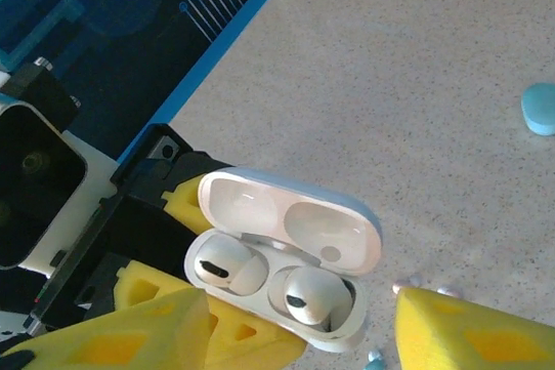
Can I get the width of the white case seen at (297, 223) in millimeters? No need to be exact. Write numbers in words.
fifty-two millimetres

Grasp planning: width of the white earbud seen at (317, 297) in millimeters? No need to be exact. Write numbers in words.
twenty millimetres

Which one's further back, the pale blue pebble-shaped case seen at (545, 108) or the white case seen at (297, 223)?
the pale blue pebble-shaped case

Estimate how far from the lens the white earbud seen at (317, 297) is. I need it in millimeters. No need to be exact. Write numbers in words.
one hundred six millimetres

